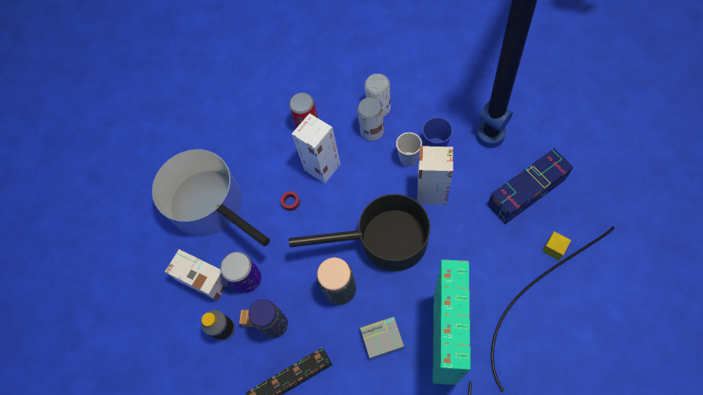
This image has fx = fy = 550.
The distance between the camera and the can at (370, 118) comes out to 1.41 metres.
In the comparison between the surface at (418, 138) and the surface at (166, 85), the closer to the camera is the surface at (418, 138).
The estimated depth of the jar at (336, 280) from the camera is 1.22 metres.
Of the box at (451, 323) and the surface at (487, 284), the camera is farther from the surface at (487, 284).
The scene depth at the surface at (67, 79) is 1.70 metres.
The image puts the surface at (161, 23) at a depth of 1.76 metres.
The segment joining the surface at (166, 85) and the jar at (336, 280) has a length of 0.86 metres.
